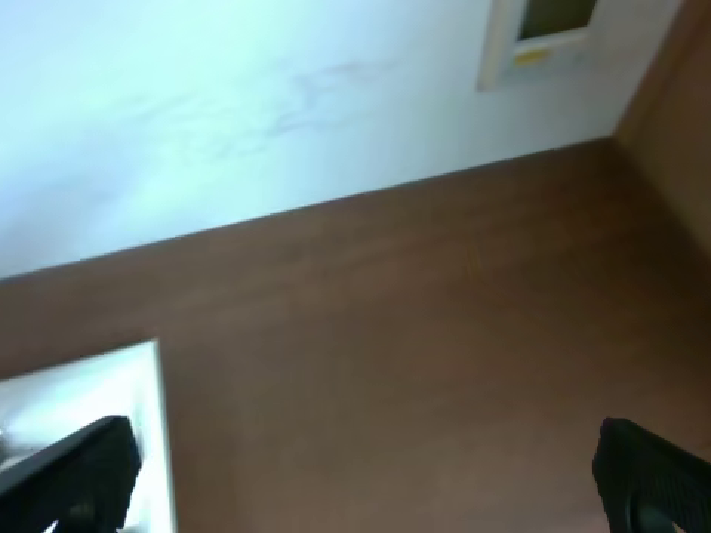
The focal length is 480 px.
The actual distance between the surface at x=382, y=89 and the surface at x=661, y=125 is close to 36.9 centimetres.
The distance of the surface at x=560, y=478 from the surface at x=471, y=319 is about 17.7 centimetres.
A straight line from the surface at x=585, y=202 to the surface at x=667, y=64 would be 18.2 centimetres long.
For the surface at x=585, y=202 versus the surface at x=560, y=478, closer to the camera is the surface at x=560, y=478.
